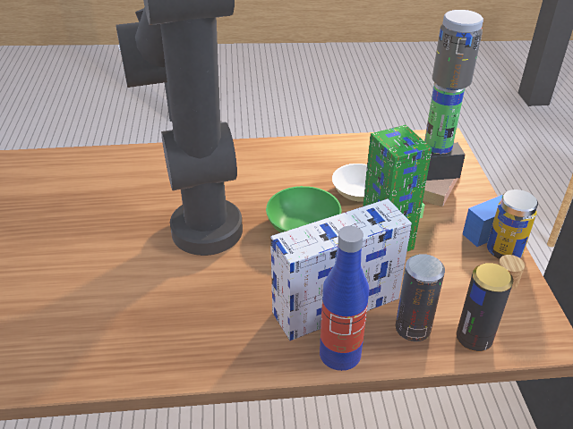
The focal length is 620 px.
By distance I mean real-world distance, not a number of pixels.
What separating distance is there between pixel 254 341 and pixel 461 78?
547mm

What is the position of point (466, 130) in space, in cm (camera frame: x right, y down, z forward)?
(89.4, -41.9, 306.3)

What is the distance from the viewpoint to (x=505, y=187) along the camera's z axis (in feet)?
8.87

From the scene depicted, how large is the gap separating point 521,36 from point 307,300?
3.52 metres

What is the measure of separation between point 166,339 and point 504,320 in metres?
0.51

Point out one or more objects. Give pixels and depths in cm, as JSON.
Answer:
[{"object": "can", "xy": [483, 306], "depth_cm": 83.0}]

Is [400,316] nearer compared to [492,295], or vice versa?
[492,295]

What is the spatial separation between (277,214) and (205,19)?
426 mm

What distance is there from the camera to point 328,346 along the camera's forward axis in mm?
847

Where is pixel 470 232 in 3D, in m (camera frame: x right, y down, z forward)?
(0.318, 0.032, 1.068)

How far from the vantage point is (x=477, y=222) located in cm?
104.2

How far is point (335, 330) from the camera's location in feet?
2.68

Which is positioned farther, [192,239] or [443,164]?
[443,164]

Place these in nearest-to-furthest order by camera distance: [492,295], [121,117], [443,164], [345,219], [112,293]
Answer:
[492,295] → [345,219] → [112,293] → [443,164] → [121,117]

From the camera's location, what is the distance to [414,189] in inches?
38.01

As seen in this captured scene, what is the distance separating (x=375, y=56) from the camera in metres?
3.69

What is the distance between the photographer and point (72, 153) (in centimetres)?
128.5

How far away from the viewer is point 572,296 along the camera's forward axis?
5.138 feet
